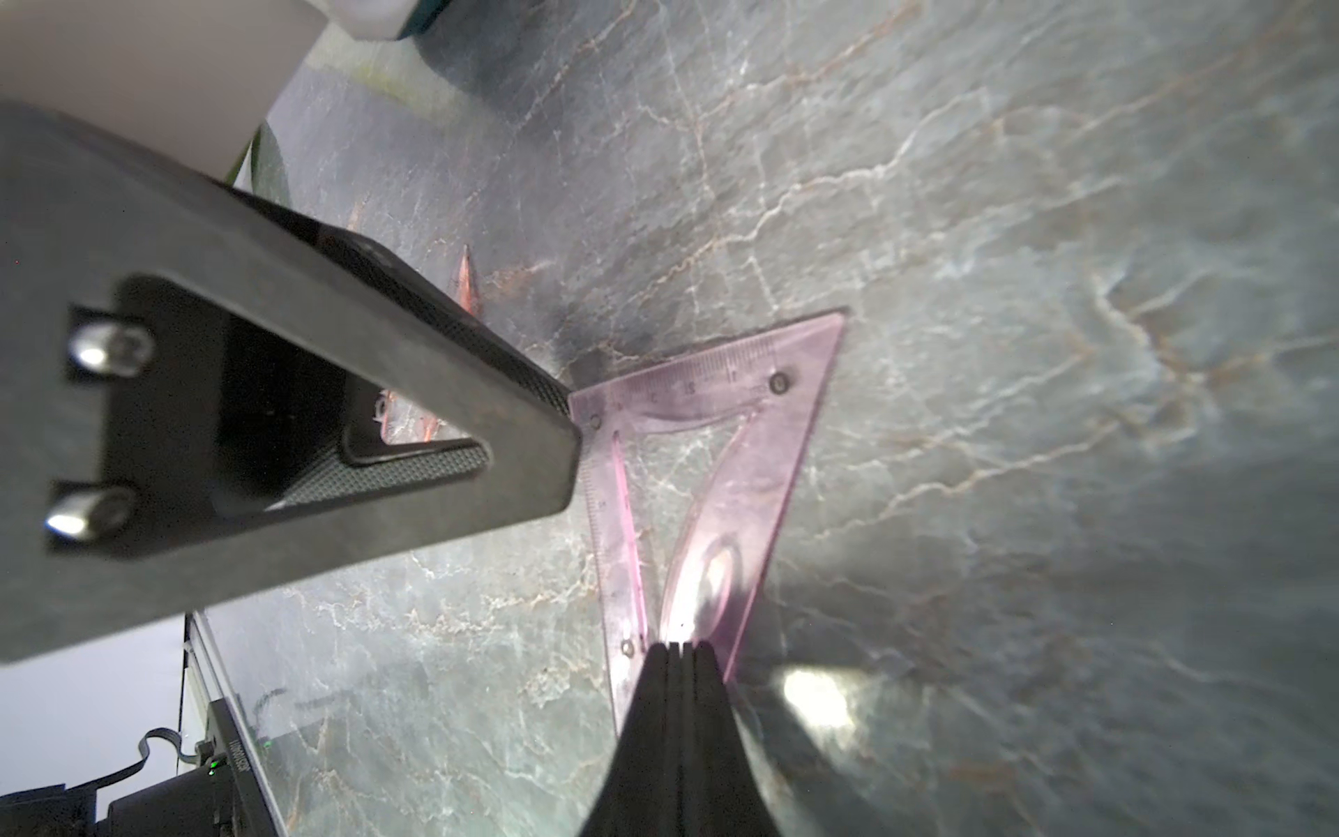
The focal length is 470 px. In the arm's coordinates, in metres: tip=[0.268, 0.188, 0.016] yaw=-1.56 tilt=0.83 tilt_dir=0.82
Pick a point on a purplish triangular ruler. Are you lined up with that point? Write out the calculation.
Purplish triangular ruler: pixel (755, 381)
Where the gripper would land if lowered vertically: (699, 660)
Gap right in the image: about 0.015 m
Gap up in the image: about 0.056 m
Image right, in the arm's axes = (cos(yaw), sin(yaw)) = (cos(-1.56), sin(-1.56)) = (0.011, -1.000)
Image up, in the arm's axes = (-sin(yaw), cos(yaw)) = (1.000, 0.011)
Move = gap right * image right + gap up * image up = 0.015 * (0.011, -1.000) + 0.056 * (1.000, 0.011) = (0.056, -0.014) m
Target = tip + move = (0.268, 0.188) + (0.056, -0.014) = (0.324, 0.174) m
Distance to move = sqrt(0.056^2 + (-0.014)^2) = 0.058 m
Lined up (within 0.02 m)? 0.058 >= 0.02, so no
